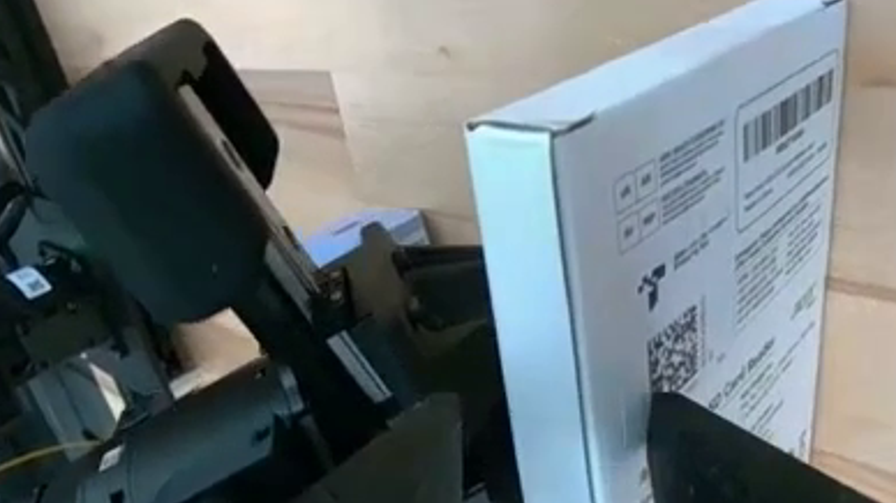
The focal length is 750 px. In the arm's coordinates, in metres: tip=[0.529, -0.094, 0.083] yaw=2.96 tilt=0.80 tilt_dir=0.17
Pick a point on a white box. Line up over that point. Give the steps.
White box: at (687, 314)
Where the gripper would land: (803, 235)
Offset right in the picture ~ 0.007 m (measured parallel to the ground, though from here the point appears left of the landing spot)
Offset up in the picture ~ 0.015 m (measured parallel to the ground, though from here the point appears below the landing spot)
Picture right, in the arm's axes = (cos(yaw), sin(yaw)) = (cos(2.96), sin(2.96)) = (-0.984, 0.181)
Picture up, in the arm's axes = (-sin(yaw), cos(yaw)) = (-0.181, -0.984)
Move = offset right * picture right + offset up * picture up = 0.007 * (-0.984, 0.181) + 0.015 * (-0.181, -0.984) = (-0.010, -0.013) m
Target = tip + move = (0.529, -0.094) + (-0.010, -0.013) = (0.519, -0.107) m
Length of the move = sqrt((-0.010)**2 + (-0.013)**2) = 0.016 m
Lined up to begin with (within 0.02 m)? 0.016 < 0.02, so yes
